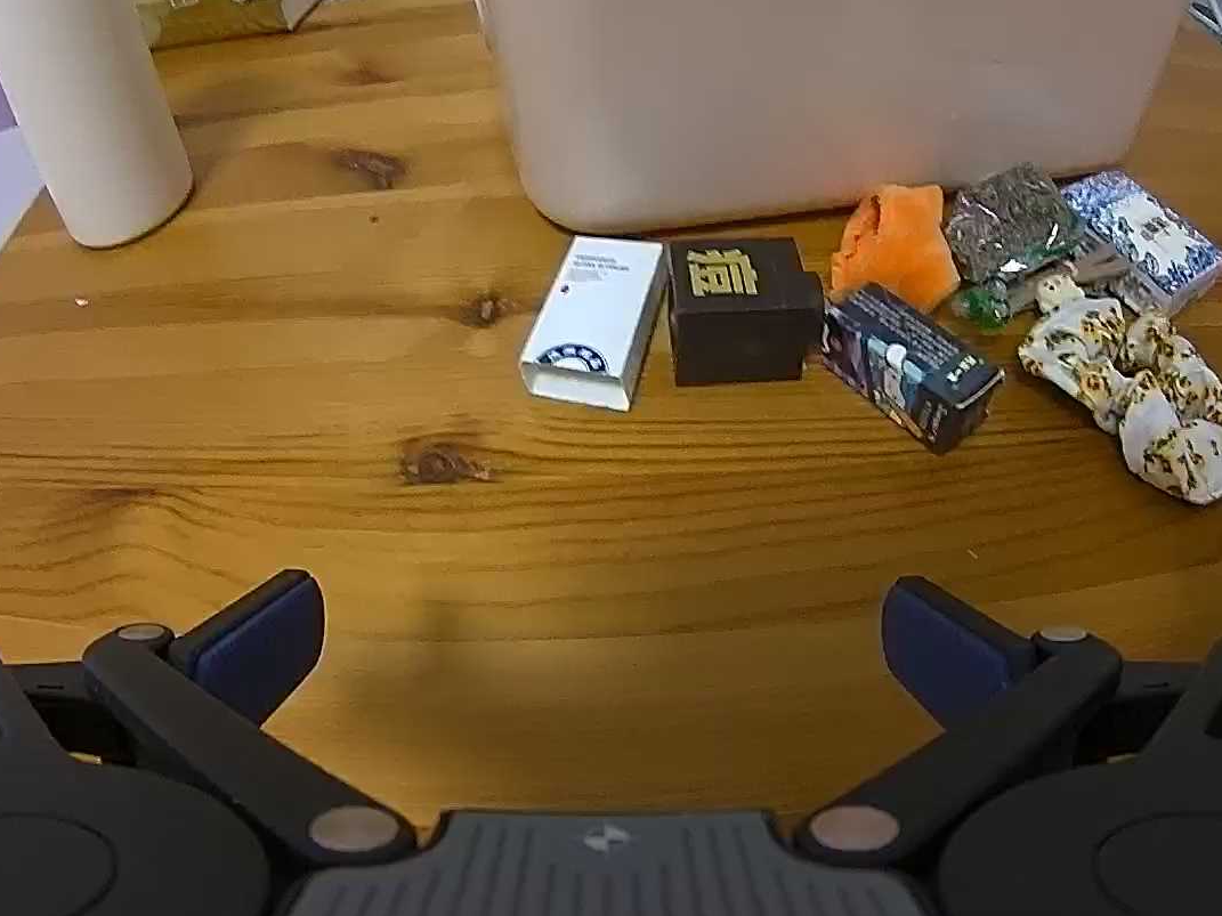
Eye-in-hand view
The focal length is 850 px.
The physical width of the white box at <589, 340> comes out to 3 centimetres.
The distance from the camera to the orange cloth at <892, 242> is 26 centimetres.
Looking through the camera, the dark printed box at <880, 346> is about 24 centimetres away.
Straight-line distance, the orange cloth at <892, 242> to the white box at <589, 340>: 10 centimetres.
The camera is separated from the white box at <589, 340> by 25 centimetres.
